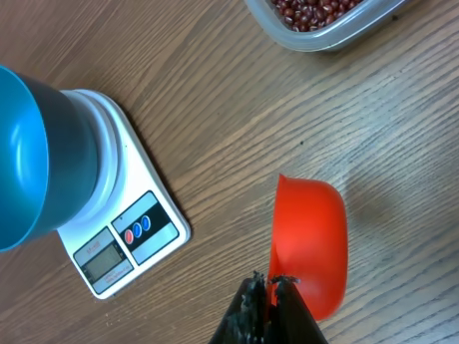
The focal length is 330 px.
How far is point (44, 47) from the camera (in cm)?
40.9
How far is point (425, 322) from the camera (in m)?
0.254
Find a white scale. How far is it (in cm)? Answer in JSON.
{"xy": [127, 229], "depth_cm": 33.9}
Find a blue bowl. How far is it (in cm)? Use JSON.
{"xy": [27, 144], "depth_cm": 35.7}
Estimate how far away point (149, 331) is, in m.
0.359
